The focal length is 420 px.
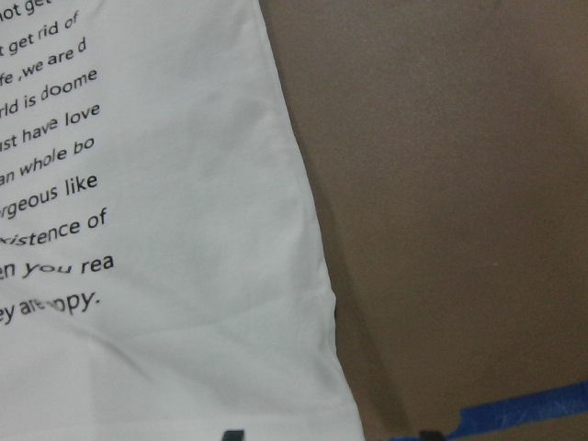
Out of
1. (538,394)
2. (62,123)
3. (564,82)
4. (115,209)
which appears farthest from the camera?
(62,123)

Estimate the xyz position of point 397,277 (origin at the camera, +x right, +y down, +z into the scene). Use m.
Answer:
(0.044, 0.025, 0.183)

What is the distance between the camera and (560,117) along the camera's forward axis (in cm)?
18.4

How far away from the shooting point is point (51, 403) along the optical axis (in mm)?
195

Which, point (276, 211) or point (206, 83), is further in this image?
point (206, 83)

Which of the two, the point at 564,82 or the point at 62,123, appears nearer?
the point at 564,82

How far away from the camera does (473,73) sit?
0.645 ft

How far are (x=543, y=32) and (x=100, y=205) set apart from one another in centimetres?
22.9

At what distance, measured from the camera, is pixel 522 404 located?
16.2 centimetres

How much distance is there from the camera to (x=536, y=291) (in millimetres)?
170

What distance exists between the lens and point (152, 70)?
23.3 cm

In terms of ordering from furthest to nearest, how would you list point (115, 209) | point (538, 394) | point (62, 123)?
point (62, 123) → point (115, 209) → point (538, 394)

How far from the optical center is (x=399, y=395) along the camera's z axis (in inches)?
6.77

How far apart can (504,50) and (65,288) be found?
0.233m

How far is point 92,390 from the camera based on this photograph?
0.631 feet

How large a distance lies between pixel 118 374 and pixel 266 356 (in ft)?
0.231

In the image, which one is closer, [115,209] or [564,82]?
[564,82]

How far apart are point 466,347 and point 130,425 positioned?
0.146 meters

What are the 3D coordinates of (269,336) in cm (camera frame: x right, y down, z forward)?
(-1.1, 5.0, 18.0)

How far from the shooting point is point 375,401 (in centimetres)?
17.4

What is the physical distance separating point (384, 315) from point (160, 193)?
0.401ft

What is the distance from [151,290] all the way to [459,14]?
0.198m

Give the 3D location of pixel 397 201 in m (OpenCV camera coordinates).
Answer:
(0.046, -0.008, 0.191)
